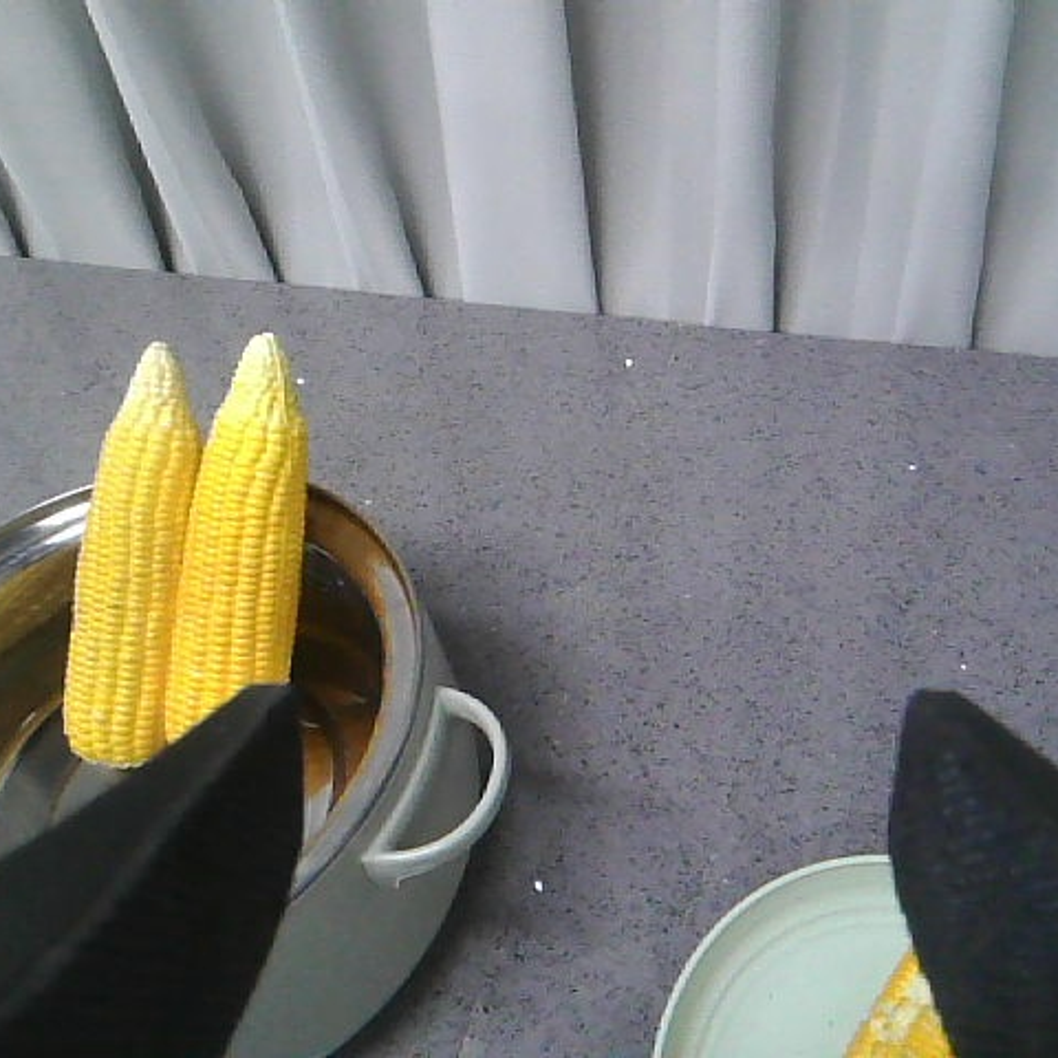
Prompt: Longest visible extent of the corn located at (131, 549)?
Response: I make the corn located at (131, 549) about 17.6 cm.

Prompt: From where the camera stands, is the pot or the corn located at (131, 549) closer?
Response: The pot, by the look of it.

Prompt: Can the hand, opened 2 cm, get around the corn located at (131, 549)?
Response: no

